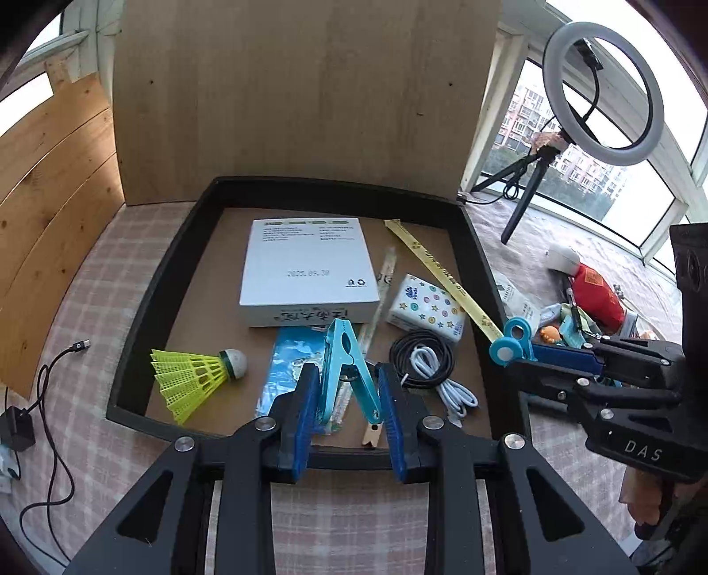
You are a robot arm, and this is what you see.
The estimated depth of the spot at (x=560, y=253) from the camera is 0.332 metres.
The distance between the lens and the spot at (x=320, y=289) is 0.233 metres.
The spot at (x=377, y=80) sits 0.249 metres from the camera.
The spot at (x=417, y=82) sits 0.247 metres from the camera.
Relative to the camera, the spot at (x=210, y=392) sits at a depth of 0.187 metres.
